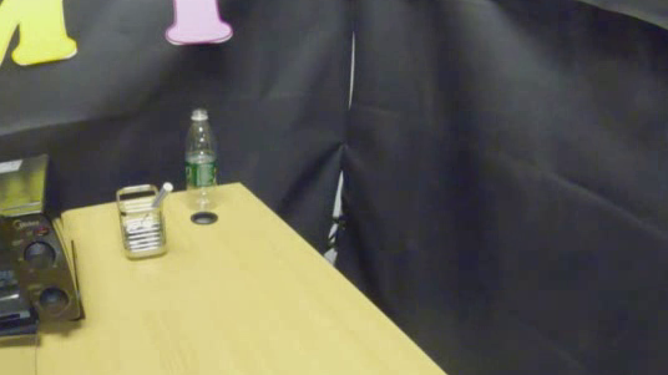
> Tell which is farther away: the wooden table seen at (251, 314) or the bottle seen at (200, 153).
the bottle
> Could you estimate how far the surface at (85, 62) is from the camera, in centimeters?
73 centimeters
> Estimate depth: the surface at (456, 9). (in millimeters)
874 millimeters
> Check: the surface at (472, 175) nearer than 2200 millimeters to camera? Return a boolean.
true
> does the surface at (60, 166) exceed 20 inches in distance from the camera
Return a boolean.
true
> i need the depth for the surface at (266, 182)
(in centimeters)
111 centimeters
